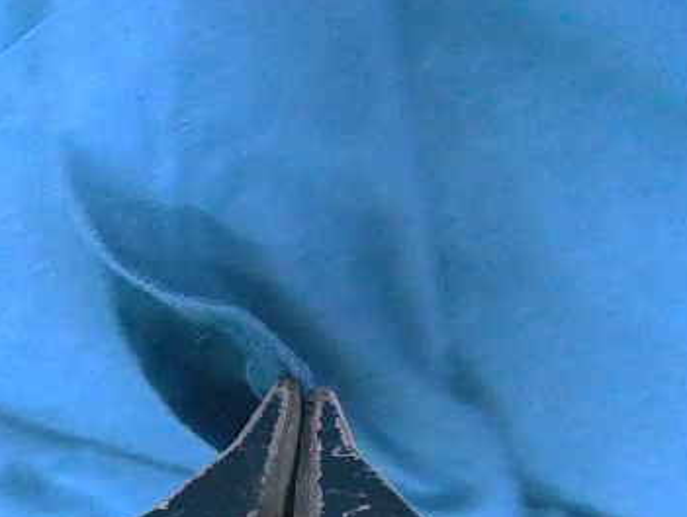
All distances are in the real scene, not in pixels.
What is the distance between the spot at (680, 149) and the spot at (335, 437), measured point to point? No need to be exact.
119 mm

What is the distance between the spot at (241, 59) and the spot at (502, 235), measured point to point? No need to be exact.
74 mm

What is the distance between the spot at (318, 10) and the spot at (247, 316), measured point to point? No need to be exact.
66 mm

Tell me the distance between the camera and the spot at (318, 10). No need to be exact.
151 mm

Compared with the spot at (241, 59), is the spot at (335, 437) closer to the camera?
yep

Is the spot at (502, 235) less than 80 mm out from the lens?
nope

